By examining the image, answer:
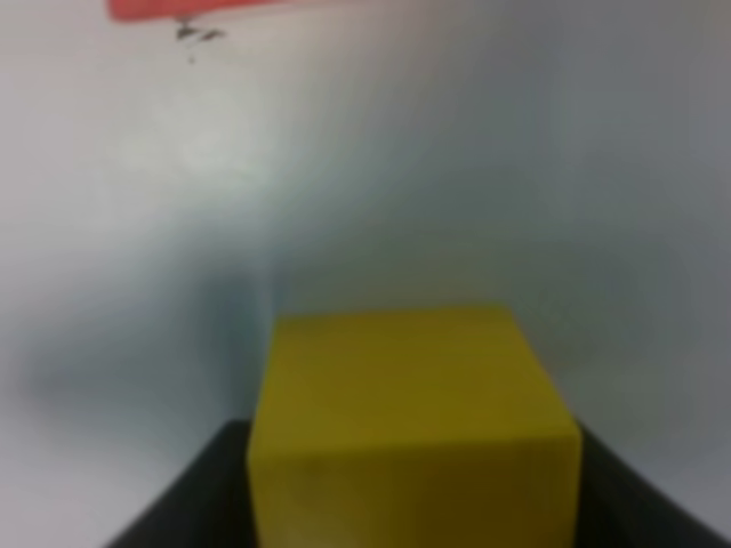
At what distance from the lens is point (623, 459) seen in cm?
10.8

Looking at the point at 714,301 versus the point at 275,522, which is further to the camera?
the point at 714,301

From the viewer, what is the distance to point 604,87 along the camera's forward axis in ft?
0.344

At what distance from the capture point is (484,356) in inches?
4.14

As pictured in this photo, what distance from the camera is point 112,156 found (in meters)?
0.105

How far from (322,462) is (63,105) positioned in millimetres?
64

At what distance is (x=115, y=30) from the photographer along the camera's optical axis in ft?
0.327

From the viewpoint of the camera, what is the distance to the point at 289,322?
0.381 feet

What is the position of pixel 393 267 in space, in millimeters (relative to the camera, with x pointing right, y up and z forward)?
(4, 1, 113)

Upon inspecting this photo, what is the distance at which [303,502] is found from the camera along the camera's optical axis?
0.292 feet

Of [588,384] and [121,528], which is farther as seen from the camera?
[588,384]

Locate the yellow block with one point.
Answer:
[411, 434]

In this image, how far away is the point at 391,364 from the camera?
104 mm

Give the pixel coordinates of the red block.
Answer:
(194, 8)

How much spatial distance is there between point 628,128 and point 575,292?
27 mm

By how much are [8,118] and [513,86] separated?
0.074m

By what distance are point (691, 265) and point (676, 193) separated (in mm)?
13

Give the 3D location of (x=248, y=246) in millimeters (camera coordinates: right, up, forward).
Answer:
(-19, 5, 110)
